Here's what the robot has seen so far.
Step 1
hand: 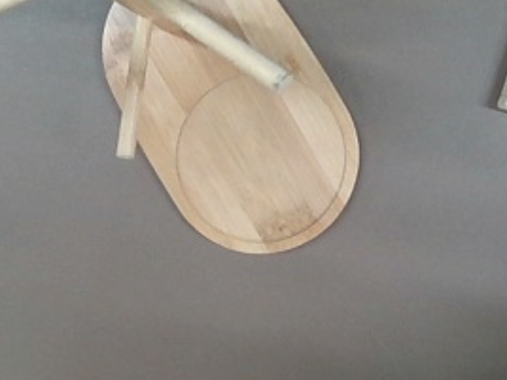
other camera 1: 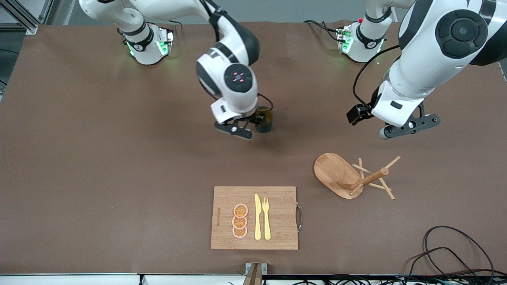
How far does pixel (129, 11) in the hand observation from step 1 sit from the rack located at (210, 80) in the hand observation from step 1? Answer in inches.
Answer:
2.8
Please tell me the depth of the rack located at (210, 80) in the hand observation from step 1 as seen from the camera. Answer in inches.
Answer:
20.4
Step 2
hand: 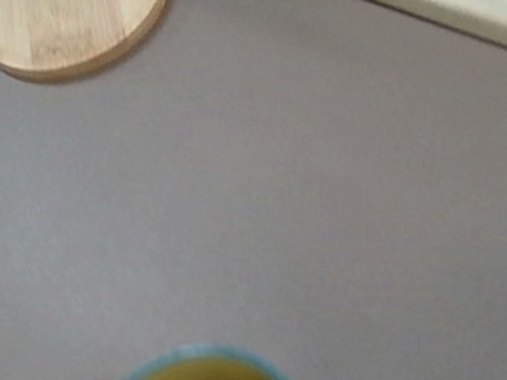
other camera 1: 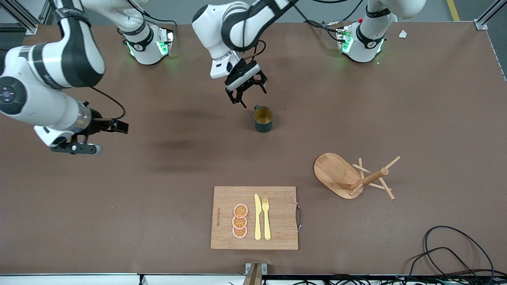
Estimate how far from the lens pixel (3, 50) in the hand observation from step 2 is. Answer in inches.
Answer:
18.7
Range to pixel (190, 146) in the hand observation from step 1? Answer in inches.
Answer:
20.6
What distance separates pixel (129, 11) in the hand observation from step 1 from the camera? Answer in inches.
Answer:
20.2
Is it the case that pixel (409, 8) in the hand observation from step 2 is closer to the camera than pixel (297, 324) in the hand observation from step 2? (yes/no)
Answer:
No.
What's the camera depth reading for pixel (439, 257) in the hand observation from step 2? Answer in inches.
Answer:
14.3
